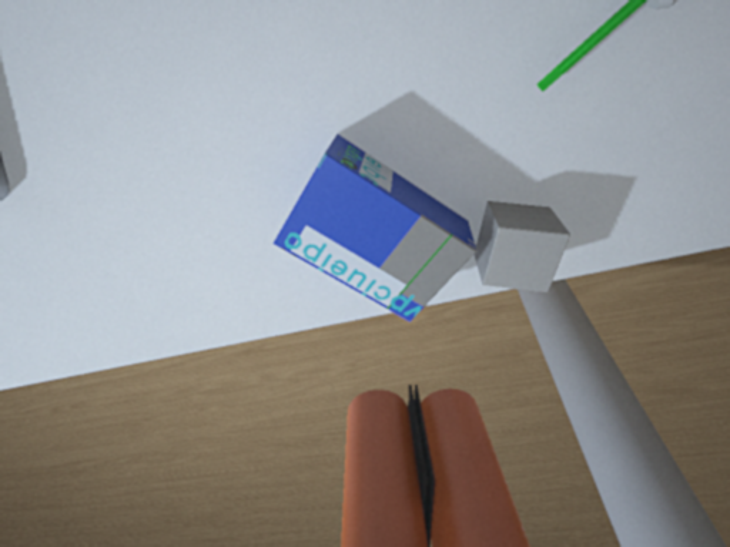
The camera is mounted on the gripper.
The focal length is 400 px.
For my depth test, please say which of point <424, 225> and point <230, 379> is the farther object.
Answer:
Point <230, 379>
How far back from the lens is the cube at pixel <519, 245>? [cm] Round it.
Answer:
20 cm
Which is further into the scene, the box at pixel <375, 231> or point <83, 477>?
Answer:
Point <83, 477>
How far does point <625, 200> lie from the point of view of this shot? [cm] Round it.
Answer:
21 cm
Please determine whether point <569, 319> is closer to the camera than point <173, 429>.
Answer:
Yes
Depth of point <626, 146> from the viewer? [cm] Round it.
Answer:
20 cm
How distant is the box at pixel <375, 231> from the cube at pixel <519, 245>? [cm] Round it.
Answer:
7 cm
